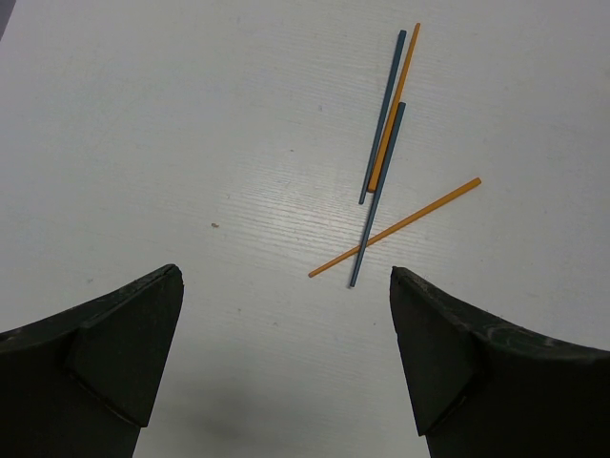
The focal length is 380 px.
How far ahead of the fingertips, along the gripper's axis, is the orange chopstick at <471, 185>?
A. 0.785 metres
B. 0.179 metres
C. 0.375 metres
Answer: B. 0.179 metres
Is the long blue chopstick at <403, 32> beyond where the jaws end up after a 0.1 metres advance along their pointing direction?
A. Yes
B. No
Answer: A. Yes
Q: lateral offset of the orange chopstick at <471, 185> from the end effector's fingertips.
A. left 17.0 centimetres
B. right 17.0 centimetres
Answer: B. right 17.0 centimetres
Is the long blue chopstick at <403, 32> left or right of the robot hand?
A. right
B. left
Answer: A. right
